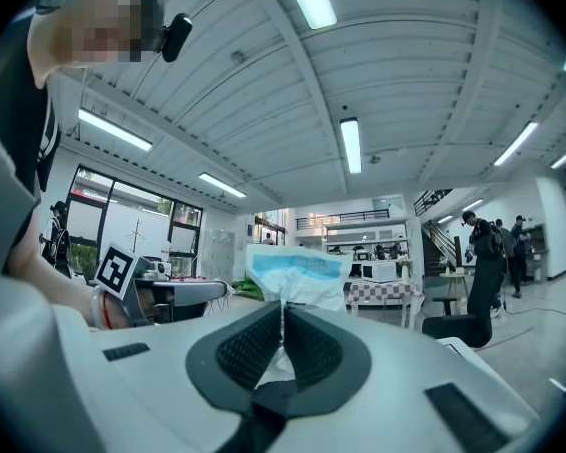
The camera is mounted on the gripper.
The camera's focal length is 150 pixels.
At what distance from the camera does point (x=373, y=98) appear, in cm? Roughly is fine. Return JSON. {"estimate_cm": 132}
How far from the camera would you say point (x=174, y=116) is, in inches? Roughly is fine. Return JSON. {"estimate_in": 60}
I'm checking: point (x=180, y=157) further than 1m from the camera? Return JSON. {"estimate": true}
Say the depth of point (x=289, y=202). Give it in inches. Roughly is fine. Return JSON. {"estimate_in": 176}
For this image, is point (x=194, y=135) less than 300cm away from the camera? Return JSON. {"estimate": true}
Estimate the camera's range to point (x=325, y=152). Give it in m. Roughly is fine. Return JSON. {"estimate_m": 2.44}
